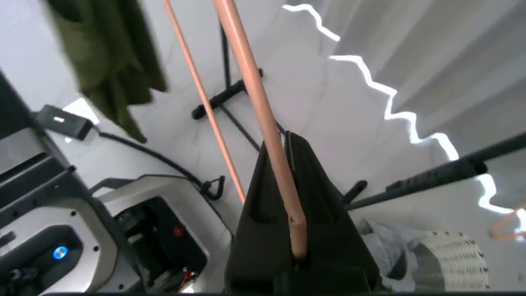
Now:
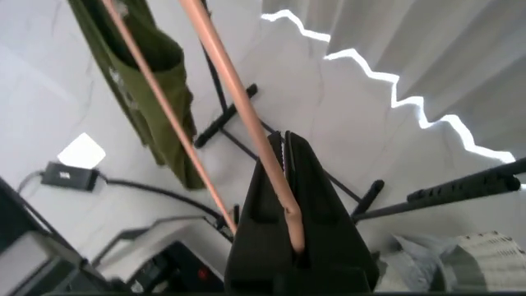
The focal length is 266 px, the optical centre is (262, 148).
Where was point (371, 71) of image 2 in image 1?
[372, 80]
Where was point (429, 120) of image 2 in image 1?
[419, 136]
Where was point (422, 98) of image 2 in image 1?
[414, 114]
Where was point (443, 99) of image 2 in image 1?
[434, 117]
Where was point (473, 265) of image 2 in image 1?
[435, 267]
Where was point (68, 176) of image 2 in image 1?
[62, 121]
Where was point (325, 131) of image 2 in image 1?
[319, 125]
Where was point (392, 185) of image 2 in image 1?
[374, 187]
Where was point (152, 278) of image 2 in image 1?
[128, 228]
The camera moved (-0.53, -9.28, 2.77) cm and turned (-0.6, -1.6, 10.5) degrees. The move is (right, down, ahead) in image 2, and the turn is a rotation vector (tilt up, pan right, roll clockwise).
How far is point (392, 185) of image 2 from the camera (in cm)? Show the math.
In image 1: (374, 187)
Lens distortion: small
With the camera's turn undone = (374, 187) rotated by (0.6, 1.6, -10.5) degrees = (388, 163)
Disparity in y = 163 - 185 = -22 px
Pixels from centre = 163 - 148 = 15 px
Depth = (focal length * move down - pixels from centre * move ahead) / disparity = (266 * (-9.28) - 15 * 2.77) / (-22) = (-2468.48 - 41.55) / (-22) = -2510.03 / (-22) = 114.1 cm
